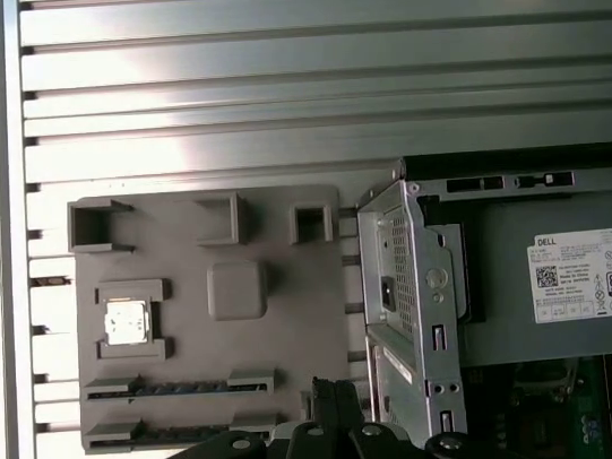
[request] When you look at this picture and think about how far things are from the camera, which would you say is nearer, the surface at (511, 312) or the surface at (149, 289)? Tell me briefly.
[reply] The surface at (511, 312) is closer.
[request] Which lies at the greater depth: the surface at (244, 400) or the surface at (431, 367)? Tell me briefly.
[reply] The surface at (244, 400) is farther.
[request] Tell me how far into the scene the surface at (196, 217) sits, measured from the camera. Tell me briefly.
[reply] Approximately 368 mm.
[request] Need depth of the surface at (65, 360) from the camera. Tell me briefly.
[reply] Estimated at 368 mm.
